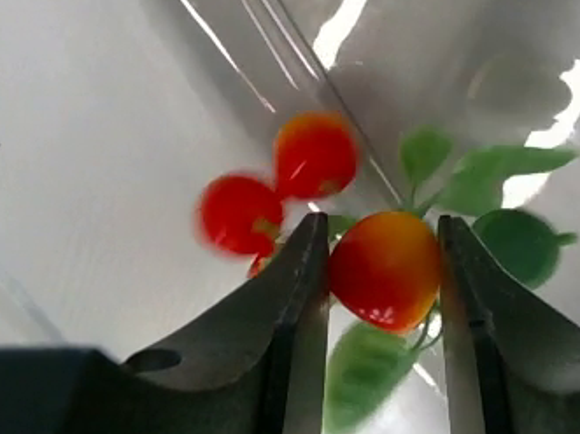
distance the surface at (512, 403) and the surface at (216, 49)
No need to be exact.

17 cm.

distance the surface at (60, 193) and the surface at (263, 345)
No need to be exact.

20 cm.

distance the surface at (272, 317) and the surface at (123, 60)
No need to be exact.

16 cm.

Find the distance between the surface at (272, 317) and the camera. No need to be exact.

9 cm.

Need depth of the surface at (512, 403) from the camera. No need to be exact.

6 cm.

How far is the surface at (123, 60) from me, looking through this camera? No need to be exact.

22 cm.

